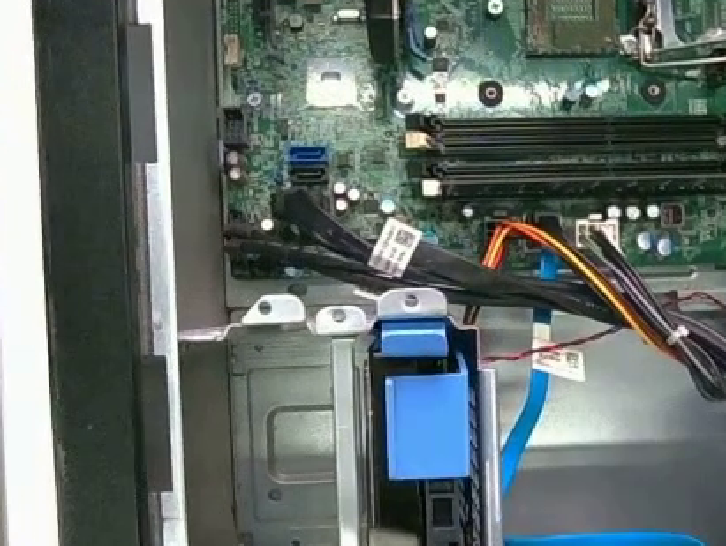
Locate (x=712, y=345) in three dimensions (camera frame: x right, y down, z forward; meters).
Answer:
(0.133, 0.027, 0.253)

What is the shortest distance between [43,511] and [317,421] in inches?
5.41

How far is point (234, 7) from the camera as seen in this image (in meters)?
0.32

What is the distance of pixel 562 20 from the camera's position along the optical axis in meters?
0.32

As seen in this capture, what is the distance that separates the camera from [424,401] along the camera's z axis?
17.4 cm

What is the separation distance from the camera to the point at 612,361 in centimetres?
32.8

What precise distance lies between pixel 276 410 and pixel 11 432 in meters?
0.13

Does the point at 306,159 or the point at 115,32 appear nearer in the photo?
the point at 115,32

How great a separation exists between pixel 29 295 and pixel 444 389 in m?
0.24

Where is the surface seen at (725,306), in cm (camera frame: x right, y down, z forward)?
(16.9, 1.5, 31.2)

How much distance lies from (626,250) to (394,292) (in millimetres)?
178

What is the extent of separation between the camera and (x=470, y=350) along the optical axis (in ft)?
0.61

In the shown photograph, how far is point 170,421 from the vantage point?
16.6 cm

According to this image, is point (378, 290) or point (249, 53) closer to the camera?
point (378, 290)

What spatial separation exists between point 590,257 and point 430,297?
130 millimetres

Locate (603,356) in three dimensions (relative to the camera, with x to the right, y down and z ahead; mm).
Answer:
(116, 40, 329)

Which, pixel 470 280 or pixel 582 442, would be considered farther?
pixel 582 442

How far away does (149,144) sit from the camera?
0.553ft

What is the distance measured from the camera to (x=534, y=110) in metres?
0.32

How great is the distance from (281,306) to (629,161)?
0.20 m

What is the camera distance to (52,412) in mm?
161

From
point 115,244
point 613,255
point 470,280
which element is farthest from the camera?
point 613,255

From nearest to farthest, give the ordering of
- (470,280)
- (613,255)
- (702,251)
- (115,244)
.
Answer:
(115,244) < (470,280) < (613,255) < (702,251)
